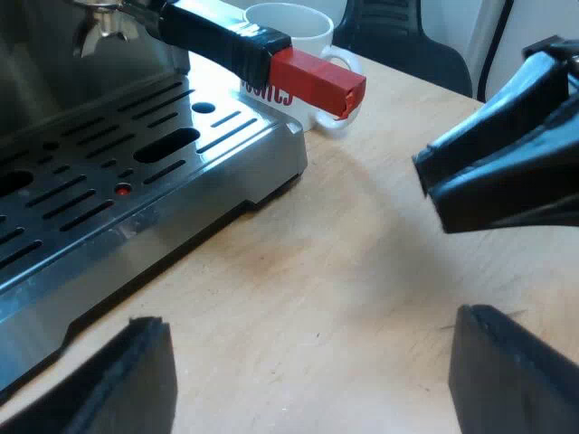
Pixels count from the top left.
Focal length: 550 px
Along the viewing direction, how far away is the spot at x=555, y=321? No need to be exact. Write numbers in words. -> Three hundred eighty millimetres.
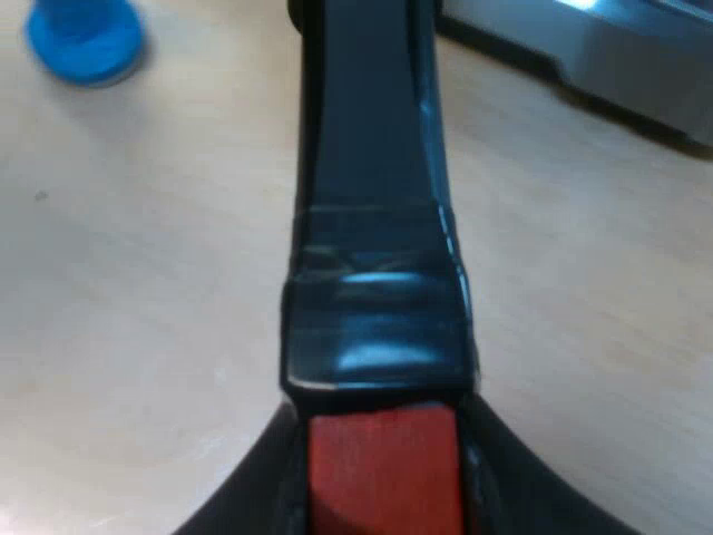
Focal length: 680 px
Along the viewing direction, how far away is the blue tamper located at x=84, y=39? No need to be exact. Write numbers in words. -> Two hundred eighty-seven millimetres.
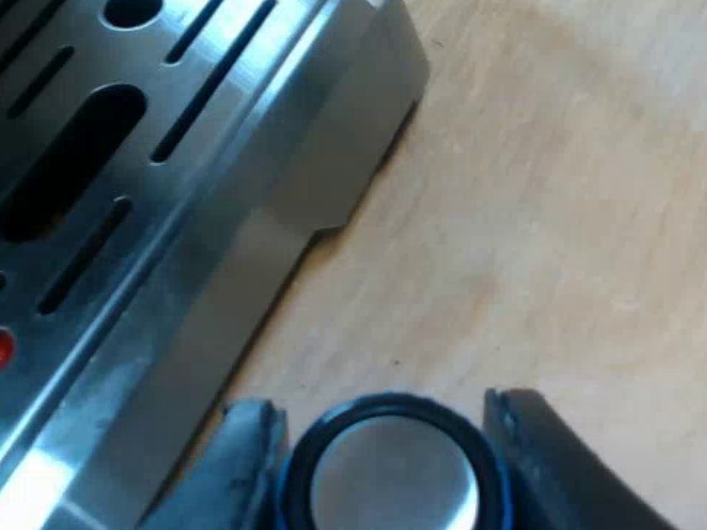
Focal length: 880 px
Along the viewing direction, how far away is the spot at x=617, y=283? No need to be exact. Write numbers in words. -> Two hundred sixty millimetres.
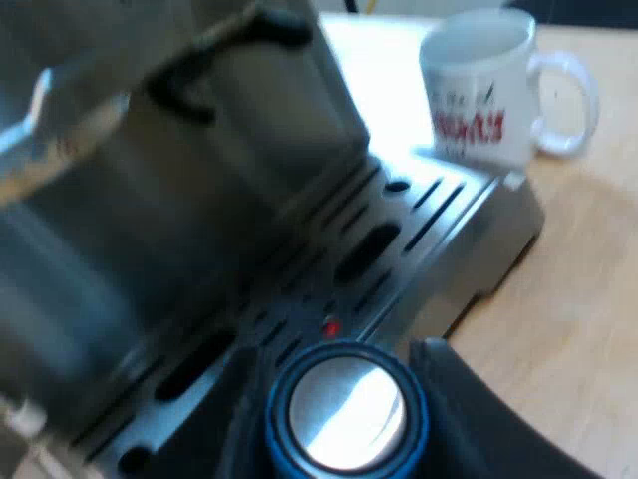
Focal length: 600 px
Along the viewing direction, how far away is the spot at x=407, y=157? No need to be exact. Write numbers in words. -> Four hundred nine millimetres.
